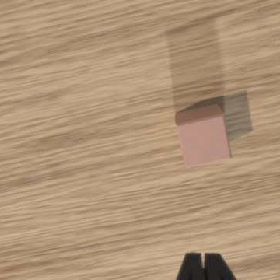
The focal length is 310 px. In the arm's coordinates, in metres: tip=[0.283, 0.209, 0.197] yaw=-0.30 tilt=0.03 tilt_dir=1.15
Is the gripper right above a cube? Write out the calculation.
Cube: pixel (203, 135)
Going straight down, the gripper lands at: (185, 142)
Gap right in the picture: about 0.010 m
Gap up in the picture: about 0.004 m
Picture right, in the arm's axes = (cos(yaw), sin(yaw)) = (cos(-0.30), sin(-0.30)) = (0.955, -0.296)
Picture up, in the arm's axes = (-sin(yaw), cos(yaw)) = (0.296, 0.955)
Move = gap right * picture right + gap up * picture up = 0.010 * (0.955, -0.296) + 0.004 * (0.296, 0.955) = (0.011, 0.001) m
Target = tip + move = (0.283, 0.209) + (0.011, 0.001) = (0.294, 0.210) m
Distance to move = sqrt(0.011^2 + 0.001^2) = 0.011 m
Lined up (within 0.02 m)? 0.011 < 0.02, so yes
